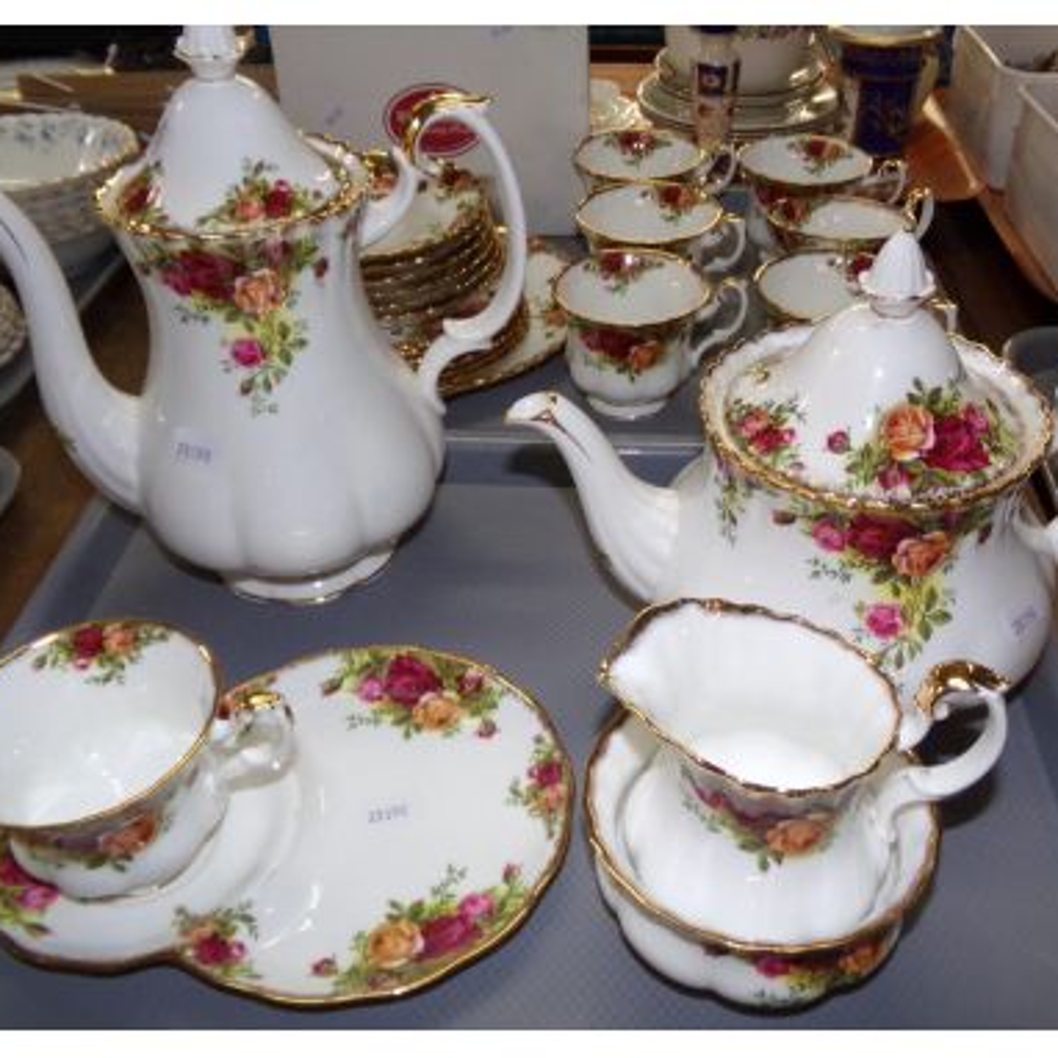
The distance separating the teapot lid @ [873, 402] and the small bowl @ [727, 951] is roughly 19.5 cm.
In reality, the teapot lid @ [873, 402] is 11.9 cm wide.
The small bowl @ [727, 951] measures 10.7 cm across.
